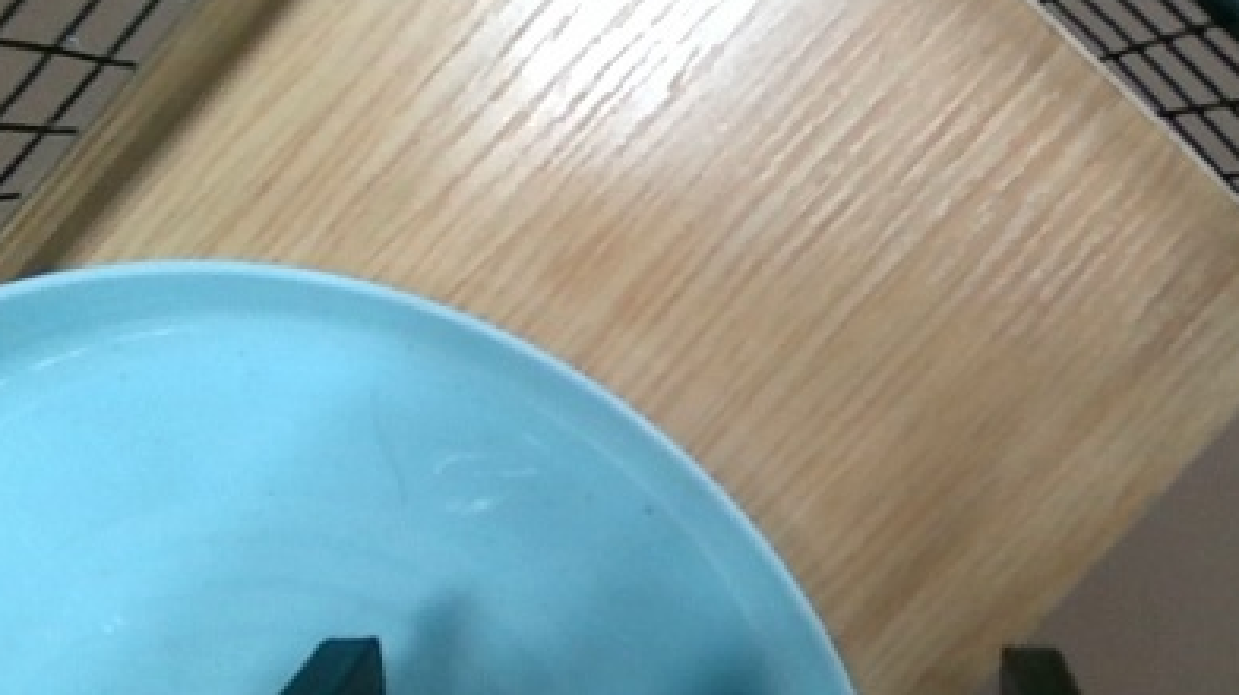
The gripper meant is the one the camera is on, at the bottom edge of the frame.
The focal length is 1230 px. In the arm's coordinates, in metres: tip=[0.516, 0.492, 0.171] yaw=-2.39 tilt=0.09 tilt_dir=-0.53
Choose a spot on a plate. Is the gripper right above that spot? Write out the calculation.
Plate: pixel (83, 503)
Spot straight below the gripper: (707, 663)
Offset right in the image ≈ -0.089 m
Offset up in the image ≈ 0.023 m
Image right, in the arm's axes = (cos(yaw), sin(yaw)) = (cos(-2.39), sin(-2.39)) = (-0.731, -0.683)
Image up, in the arm's axes = (-sin(yaw), cos(yaw)) = (0.683, -0.731)
Move = offset right × image right + offset up × image up = -0.089 × (-0.731, -0.683) + 0.023 × (0.683, -0.731) = (0.081, 0.044) m
Target = tip + move = (0.516, 0.492) + (0.081, 0.044) = (0.597, 0.536) m
Length of the move = √(0.081² + 0.044²) = 0.092 m
Lined up (within 0.02 m)? 0.092 ≥ 0.02, so no
